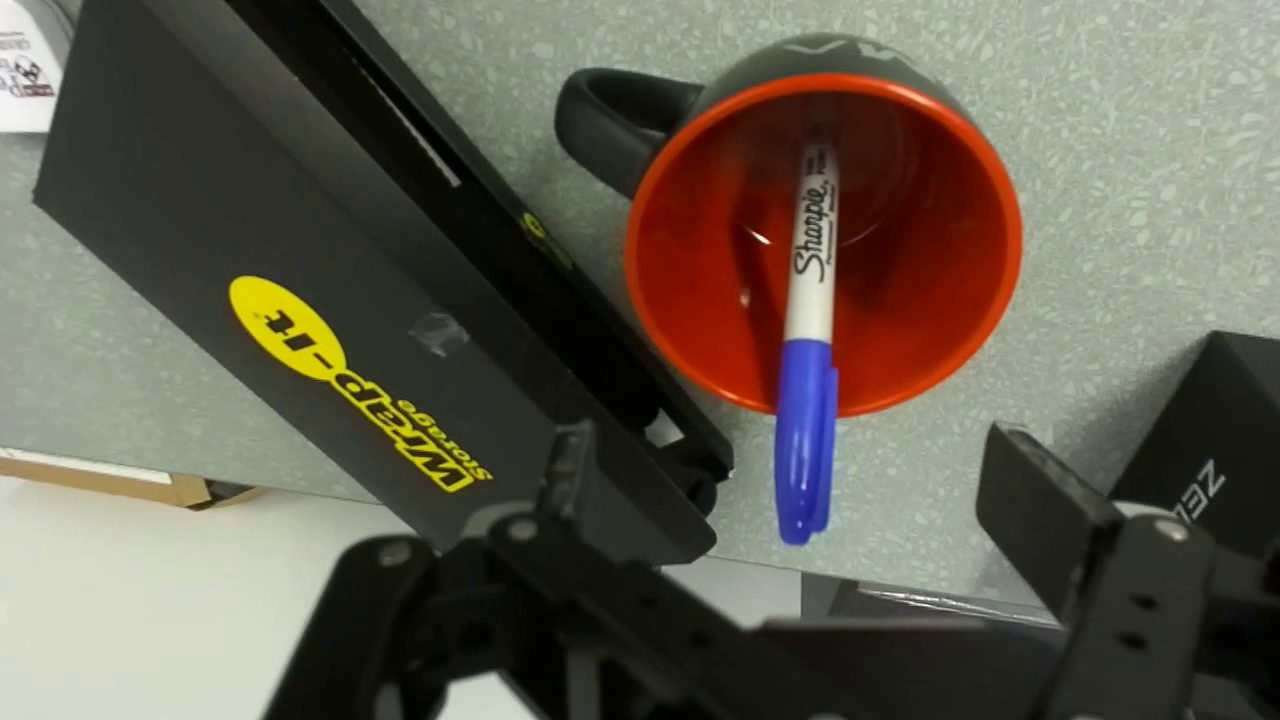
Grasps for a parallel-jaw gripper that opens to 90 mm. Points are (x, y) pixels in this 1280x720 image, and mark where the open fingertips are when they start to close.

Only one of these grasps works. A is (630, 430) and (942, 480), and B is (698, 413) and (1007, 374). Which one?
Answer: B

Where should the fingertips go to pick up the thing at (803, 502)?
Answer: [[629, 358], [967, 398]]

